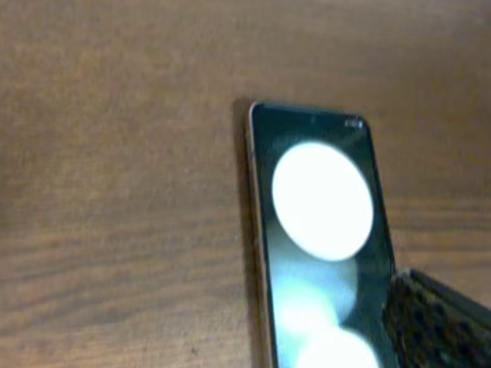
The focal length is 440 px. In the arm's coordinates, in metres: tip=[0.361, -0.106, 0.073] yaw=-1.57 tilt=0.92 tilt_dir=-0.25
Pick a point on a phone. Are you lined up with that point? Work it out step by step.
Phone: pixel (323, 248)
Where the gripper would land if lowered straight down: (118, 307)
Gap right in the picture ≈ 0.091 m
Gap up in the picture ≈ 0.027 m
Picture right, in the arm's axes = (cos(yaw), sin(yaw)) = (cos(-1.57), sin(-1.57)) = (0.001, -1.000)
Picture up, in the arm's axes = (-sin(yaw), cos(yaw)) = (1.000, 0.001)
Move = gap right × picture right + gap up × picture up = 0.091 × (0.001, -1.000) + 0.027 × (1.000, 0.001) = (0.027, -0.091) m
Goal = tip + move = (0.361, -0.106) + (0.027, -0.091) = (0.388, -0.197) m
Length of the move = √(0.027² + (-0.091)²) = 0.095 m
Lined up (within 0.02 m)? 0.095 ≥ 0.02, so no
